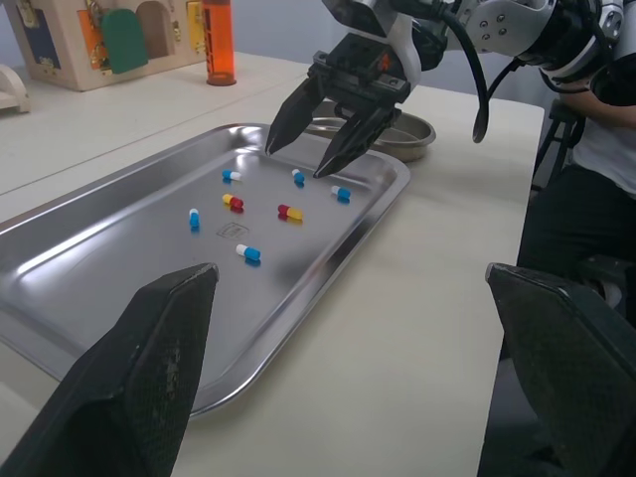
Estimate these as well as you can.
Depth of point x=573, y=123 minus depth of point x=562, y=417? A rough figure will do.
110 centimeters behind.
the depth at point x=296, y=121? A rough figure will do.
Around 32 centimeters.
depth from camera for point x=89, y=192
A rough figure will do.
Point x=89, y=192 sits about 29 centimeters away.
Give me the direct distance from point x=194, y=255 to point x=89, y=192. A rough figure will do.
Looks like 10 centimeters.
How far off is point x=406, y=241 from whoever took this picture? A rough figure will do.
Depth: 30 centimeters.
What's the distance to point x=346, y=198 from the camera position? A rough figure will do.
Somewhere near 34 centimeters.
